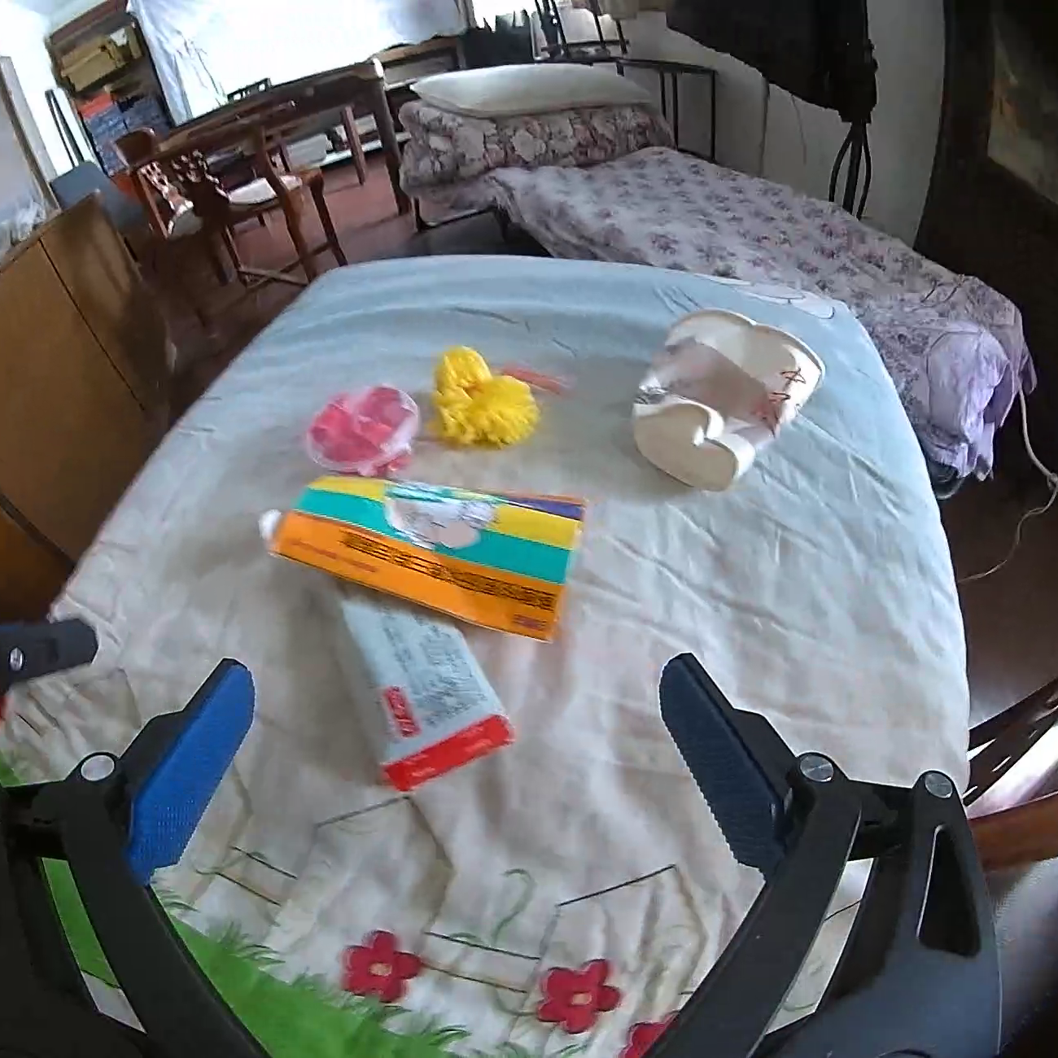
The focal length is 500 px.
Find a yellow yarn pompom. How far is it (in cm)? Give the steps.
Position in the image: (481, 405)
Edge pixels: (434, 394), (533, 398)
Span in the image = sqrt((533 - 434)^2 + (398 - 394)^2) = 99 px
Real span ≈ 4.7 cm
Distance from the camera = focal length * real span / span in the image = 500 * 4.7 / 99 = 23.7 cm
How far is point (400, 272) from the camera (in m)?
0.37
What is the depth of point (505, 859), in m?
0.14
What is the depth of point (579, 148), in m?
1.11
